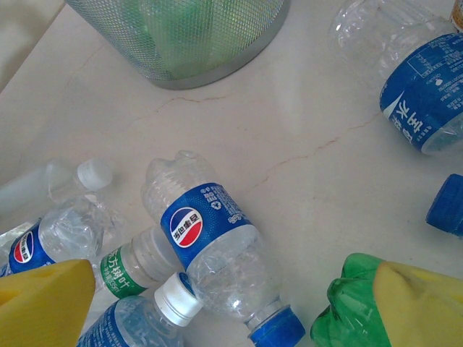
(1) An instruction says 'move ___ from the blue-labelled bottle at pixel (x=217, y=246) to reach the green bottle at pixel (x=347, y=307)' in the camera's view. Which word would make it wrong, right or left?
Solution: Left.
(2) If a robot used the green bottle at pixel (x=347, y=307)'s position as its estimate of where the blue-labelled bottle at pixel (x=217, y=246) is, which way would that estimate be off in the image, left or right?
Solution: Right.
